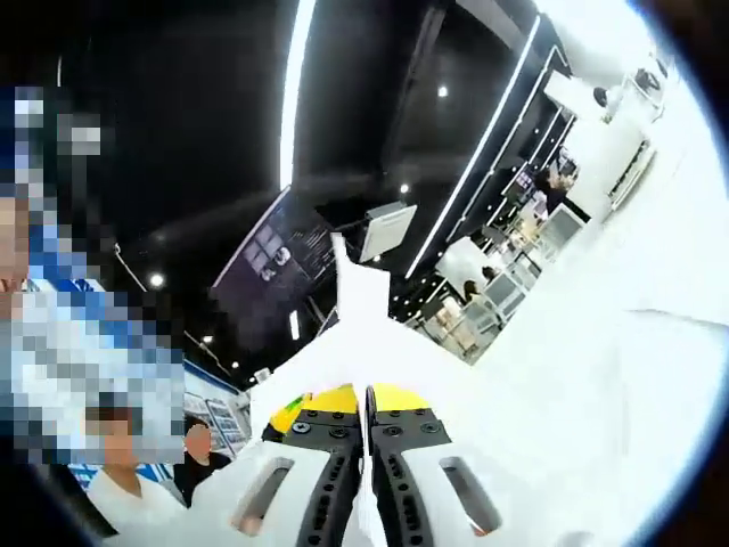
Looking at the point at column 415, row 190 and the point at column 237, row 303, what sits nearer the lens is the point at column 237, row 303.
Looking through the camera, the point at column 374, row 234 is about 3.46m away.
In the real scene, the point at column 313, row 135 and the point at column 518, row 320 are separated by 2.35m, point to point.
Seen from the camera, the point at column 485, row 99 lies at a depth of 2.64m.
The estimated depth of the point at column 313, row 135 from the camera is 2.07m.
